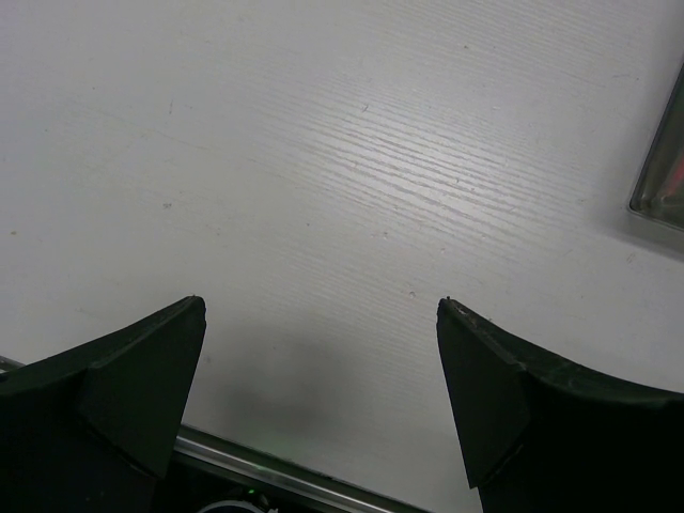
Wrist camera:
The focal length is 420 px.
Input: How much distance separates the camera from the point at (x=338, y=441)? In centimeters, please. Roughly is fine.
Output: 28
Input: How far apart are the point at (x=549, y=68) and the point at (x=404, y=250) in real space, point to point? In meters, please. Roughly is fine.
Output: 0.15
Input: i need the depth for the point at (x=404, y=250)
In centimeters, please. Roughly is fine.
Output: 27
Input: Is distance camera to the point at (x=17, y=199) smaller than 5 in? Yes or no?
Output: No.
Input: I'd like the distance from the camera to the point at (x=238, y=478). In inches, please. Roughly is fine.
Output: 11
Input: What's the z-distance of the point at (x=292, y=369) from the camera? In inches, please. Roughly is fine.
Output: 11
